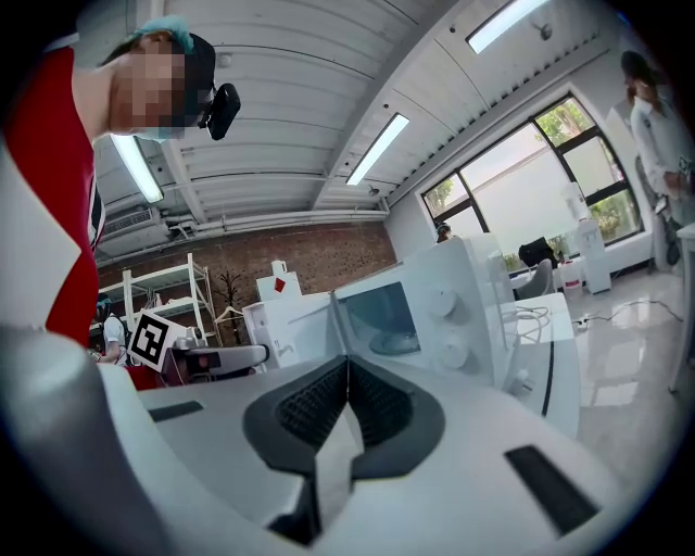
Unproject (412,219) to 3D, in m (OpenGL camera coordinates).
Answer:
(1.326, 1.185, -3.238)

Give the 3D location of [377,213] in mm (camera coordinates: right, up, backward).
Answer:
(607, 1351, -3379)

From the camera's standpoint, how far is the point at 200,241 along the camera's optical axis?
2.11 m

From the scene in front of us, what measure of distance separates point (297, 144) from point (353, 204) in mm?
1956

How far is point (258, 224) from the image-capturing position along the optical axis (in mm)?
2367

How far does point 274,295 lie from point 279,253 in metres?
1.00

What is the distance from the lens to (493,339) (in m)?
0.16

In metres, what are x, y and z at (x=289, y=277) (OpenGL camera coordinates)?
(-0.778, -0.018, -2.066)

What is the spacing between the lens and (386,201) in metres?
3.57

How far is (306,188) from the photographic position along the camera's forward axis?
2.48 metres

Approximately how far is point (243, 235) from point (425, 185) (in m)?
3.48

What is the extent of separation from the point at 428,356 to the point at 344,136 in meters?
2.28

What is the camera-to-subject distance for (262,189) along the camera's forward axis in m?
2.15

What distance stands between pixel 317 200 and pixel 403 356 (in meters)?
2.80

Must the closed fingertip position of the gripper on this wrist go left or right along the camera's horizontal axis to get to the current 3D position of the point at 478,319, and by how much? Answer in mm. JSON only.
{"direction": "right", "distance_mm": 160}

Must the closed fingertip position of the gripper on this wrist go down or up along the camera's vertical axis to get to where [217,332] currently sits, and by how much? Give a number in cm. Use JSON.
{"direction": "down", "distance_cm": 75.5}

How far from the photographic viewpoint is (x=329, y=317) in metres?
0.48

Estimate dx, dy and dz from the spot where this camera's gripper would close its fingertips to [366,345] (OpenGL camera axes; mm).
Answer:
(58, -153, -353)

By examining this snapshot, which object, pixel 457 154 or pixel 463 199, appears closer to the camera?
pixel 457 154

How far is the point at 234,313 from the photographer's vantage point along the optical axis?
1.84 meters

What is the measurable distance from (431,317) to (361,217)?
3417 mm

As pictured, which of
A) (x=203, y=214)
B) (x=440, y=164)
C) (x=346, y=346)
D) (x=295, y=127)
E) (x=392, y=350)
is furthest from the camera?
(x=440, y=164)

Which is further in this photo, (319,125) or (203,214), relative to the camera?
(203,214)

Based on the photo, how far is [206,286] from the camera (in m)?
1.97

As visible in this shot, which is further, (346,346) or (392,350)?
(346,346)

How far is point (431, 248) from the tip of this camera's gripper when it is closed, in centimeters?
16.9

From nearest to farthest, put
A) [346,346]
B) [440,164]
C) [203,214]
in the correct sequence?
[346,346] → [203,214] → [440,164]
